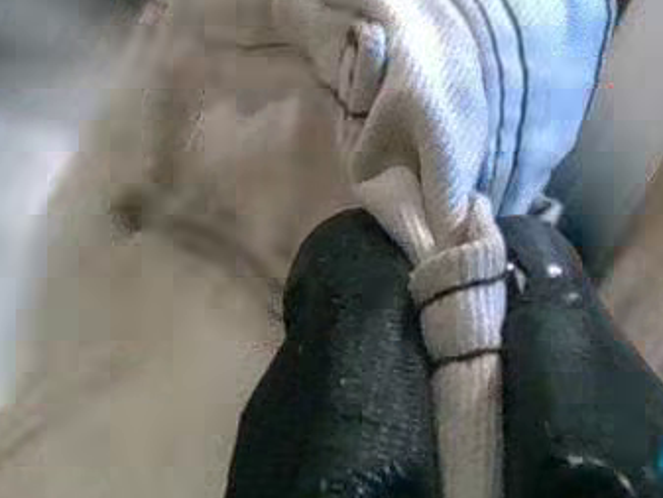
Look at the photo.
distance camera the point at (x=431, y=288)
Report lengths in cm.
Approximately 7.1 cm
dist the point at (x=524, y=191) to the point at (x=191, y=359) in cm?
Approximately 5.4 cm
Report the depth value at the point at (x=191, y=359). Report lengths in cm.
Approximately 11.9 cm
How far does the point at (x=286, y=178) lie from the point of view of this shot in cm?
Approximately 11.1 cm
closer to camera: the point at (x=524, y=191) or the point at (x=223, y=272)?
The point at (x=524, y=191)
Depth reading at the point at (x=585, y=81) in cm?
Approximately 10.9 cm
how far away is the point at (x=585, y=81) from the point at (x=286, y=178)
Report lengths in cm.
Approximately 4.4 cm
